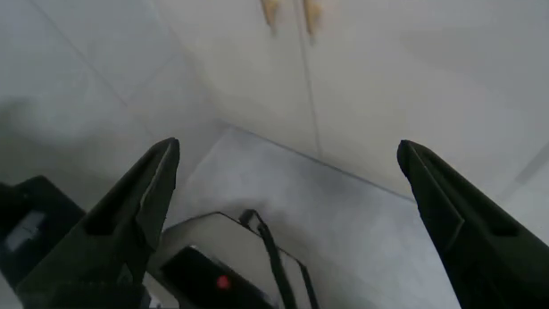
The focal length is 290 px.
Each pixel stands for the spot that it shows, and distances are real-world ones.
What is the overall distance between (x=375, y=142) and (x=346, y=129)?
0.06m

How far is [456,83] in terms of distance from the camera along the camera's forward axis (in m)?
0.38

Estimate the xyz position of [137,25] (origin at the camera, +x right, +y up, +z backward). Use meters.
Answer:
(-0.313, 0.295, -0.666)

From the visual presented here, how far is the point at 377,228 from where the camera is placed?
0.82 m

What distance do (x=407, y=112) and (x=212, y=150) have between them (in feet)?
2.46

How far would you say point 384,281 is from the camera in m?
0.75

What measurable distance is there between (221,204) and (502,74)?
0.85 m

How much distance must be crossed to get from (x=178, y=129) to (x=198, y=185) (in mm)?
257

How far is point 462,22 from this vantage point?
0.32 m

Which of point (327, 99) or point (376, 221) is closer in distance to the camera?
point (327, 99)

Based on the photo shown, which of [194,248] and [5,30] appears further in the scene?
[194,248]

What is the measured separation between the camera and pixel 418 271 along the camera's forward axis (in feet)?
2.41

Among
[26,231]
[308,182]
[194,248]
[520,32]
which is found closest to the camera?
[520,32]

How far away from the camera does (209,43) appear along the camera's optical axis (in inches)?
24.73

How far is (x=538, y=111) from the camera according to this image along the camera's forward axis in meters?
0.35

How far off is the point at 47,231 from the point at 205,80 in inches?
19.55

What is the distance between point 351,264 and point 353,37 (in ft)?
1.99

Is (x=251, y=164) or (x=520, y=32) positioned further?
(x=251, y=164)

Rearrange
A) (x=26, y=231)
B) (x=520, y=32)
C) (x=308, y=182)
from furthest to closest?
(x=308, y=182) > (x=26, y=231) > (x=520, y=32)

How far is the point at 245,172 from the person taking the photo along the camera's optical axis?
104.2cm

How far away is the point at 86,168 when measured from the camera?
728 millimetres

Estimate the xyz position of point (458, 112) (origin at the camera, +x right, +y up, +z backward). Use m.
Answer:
(0.260, 0.059, -0.414)

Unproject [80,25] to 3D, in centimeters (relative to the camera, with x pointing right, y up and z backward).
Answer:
(-38.8, 25.9, -58.1)
